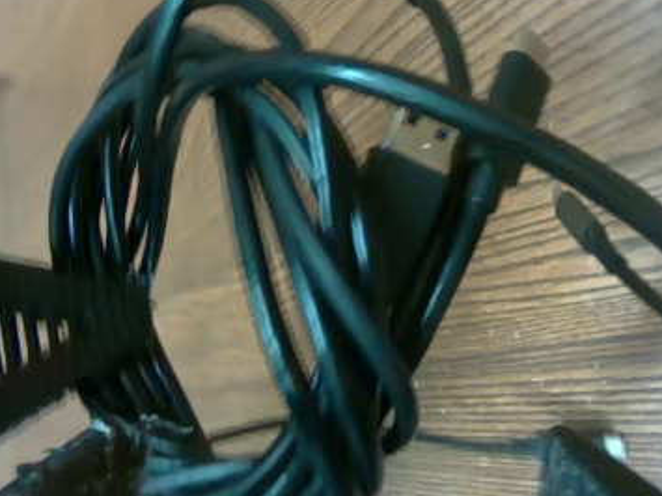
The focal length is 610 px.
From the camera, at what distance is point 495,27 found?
0.259 m

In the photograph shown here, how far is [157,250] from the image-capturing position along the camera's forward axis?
0.542 feet

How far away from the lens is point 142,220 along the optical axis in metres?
0.159

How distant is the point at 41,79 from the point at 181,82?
71.4cm

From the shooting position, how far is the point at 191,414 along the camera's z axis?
0.529 feet

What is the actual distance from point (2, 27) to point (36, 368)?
0.725 metres

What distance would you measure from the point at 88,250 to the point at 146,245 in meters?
0.014

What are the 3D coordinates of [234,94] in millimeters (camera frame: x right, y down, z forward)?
(-17, -28, 109)

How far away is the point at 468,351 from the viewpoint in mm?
273

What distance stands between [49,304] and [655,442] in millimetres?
203

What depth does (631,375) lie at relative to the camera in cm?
22.0

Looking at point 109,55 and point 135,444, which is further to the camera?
point 109,55

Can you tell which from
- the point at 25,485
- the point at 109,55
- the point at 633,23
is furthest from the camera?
the point at 109,55

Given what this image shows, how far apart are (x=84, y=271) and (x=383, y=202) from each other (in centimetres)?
9.1

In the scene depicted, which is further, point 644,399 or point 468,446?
point 468,446

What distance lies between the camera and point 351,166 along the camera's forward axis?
0.326 feet

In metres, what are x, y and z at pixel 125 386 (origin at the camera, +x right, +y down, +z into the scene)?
(-0.052, 0.035, 0.157)

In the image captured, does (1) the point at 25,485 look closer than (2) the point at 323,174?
Yes

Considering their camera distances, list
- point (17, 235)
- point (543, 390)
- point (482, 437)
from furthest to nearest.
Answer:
point (17, 235) → point (482, 437) → point (543, 390)

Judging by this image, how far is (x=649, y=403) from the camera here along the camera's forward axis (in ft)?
0.705

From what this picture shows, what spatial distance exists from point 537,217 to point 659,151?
52 millimetres

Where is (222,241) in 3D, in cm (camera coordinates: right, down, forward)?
(-7.6, -0.5, 42.8)

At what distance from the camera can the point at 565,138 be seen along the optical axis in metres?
0.235
